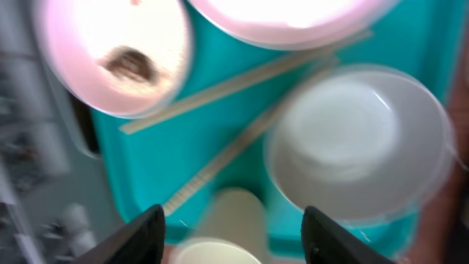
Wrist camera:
What depth would a depth sensor at the camera report for the bowl near (360, 144), in mm?
Answer:
Roughly 208 mm.
Left or right of the gripper: the bowl near (360, 144)?
Answer:
Right.
